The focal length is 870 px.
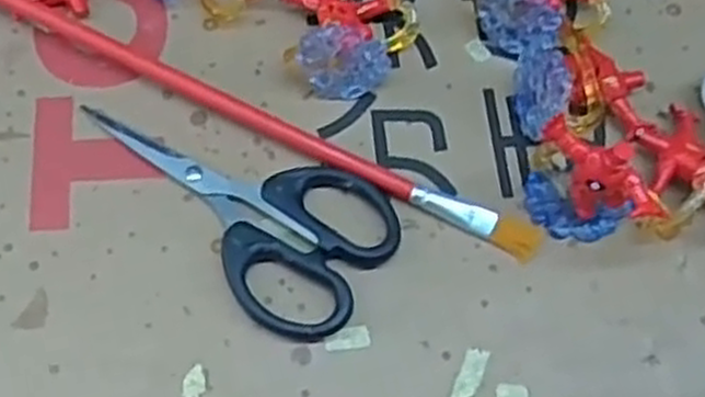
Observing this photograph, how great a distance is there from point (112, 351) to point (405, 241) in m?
0.11

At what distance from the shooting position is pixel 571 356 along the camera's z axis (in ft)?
1.03

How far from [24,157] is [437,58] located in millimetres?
170

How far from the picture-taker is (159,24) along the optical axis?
35.9cm

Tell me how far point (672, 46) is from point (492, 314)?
5.94 inches

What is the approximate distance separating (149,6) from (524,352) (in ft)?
0.67

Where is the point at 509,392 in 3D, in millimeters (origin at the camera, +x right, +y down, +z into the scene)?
(54, 67, 308)

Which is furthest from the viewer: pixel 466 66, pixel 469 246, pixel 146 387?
pixel 466 66

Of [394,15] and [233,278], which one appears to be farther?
[394,15]

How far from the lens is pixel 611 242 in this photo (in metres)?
0.34

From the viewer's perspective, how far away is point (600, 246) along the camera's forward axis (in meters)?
0.33

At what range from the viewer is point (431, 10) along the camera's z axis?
1.242ft

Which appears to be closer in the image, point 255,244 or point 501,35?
point 255,244

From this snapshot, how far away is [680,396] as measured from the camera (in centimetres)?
31.4

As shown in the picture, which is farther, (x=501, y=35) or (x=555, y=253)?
(x=501, y=35)

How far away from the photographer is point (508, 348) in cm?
31.4

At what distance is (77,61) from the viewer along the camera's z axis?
13.66 inches

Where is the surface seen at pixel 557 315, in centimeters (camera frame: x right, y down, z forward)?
(7.4, 4.2, 32.1)

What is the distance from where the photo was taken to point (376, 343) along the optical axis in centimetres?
30.9

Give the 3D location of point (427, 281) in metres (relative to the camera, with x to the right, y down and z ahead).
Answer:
(0.027, 0.030, 0.321)

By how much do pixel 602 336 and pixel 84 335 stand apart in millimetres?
184

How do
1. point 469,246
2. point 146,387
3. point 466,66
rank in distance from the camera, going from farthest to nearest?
point 466,66, point 469,246, point 146,387

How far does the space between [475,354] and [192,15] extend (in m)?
0.18
